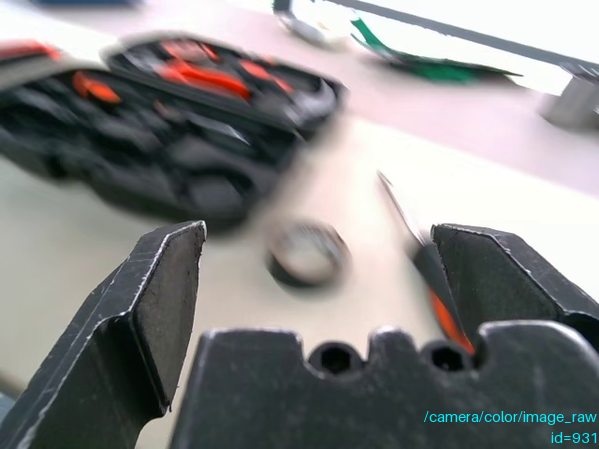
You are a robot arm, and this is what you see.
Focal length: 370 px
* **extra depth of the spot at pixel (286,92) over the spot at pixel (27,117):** 3.6 in
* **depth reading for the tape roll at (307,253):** 9.0 in
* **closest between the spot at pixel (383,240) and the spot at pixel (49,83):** The spot at pixel (383,240)
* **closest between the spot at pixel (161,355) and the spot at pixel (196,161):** The spot at pixel (161,355)
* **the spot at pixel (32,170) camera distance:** 10.0 in
